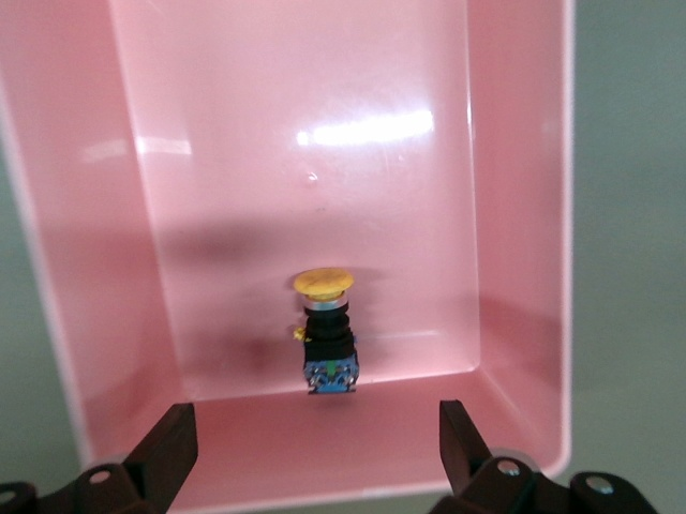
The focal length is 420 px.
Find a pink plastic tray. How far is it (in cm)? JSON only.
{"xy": [208, 150], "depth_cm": 26.7}
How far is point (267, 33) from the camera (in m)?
0.25
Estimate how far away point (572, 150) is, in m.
0.28
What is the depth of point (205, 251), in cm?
28.1
